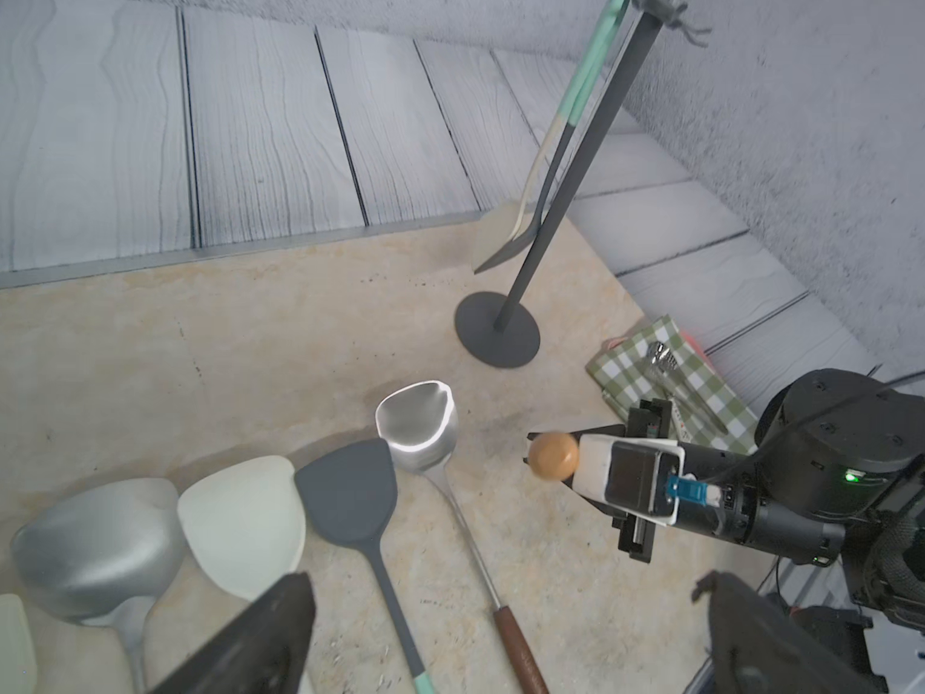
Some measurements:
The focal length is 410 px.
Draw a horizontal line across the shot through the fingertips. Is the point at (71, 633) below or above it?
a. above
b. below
b
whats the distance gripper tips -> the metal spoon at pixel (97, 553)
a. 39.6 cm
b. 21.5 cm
a
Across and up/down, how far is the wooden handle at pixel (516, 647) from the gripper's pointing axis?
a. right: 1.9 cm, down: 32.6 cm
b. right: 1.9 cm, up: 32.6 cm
a
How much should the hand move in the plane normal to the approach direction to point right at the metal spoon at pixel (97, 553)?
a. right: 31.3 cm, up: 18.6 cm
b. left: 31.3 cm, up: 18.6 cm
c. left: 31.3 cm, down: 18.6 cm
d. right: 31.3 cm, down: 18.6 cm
c
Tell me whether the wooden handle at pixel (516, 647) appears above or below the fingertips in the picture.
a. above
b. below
b
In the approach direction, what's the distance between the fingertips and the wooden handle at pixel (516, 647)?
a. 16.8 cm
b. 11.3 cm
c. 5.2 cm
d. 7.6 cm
a
